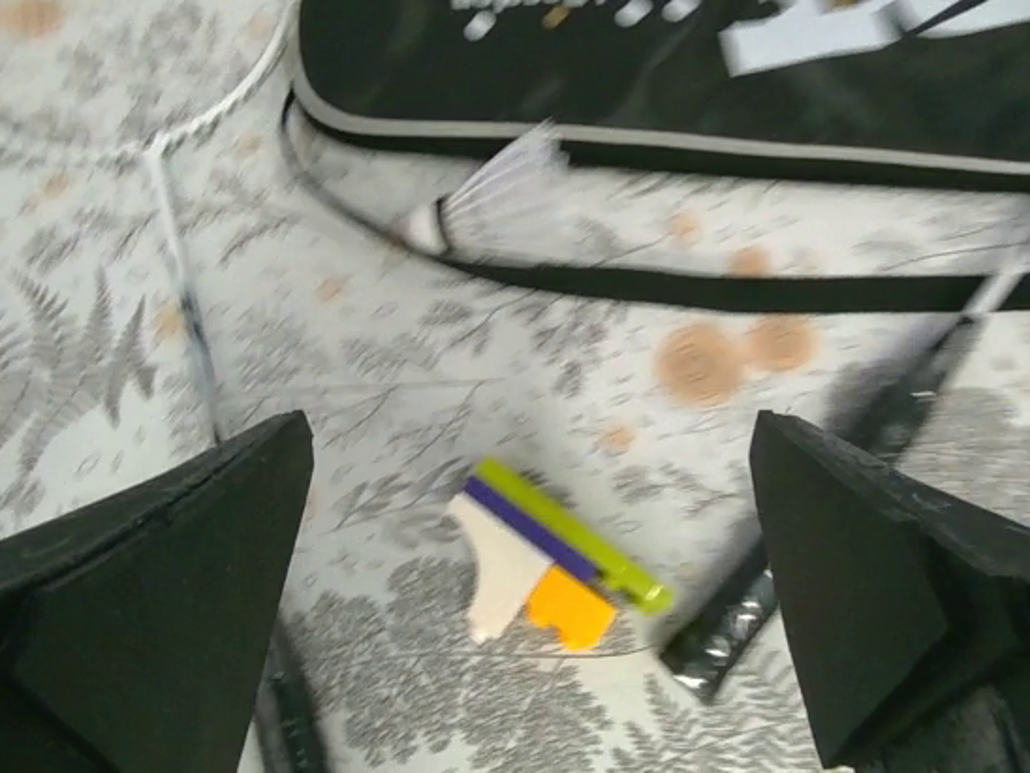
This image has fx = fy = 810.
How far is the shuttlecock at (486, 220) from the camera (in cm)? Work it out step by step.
True size ≈ 7.4 cm
Endpoints: (437, 254), (564, 168)
Size in pixels = sqrt((564 - 437)^2 + (254 - 168)^2) = 153 px
Distance = focal length * true size / size in pixels = 810 * 7.4 / 153 = 39.2 cm
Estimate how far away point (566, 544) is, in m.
0.328
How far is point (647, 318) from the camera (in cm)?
38.5
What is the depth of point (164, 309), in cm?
38.6
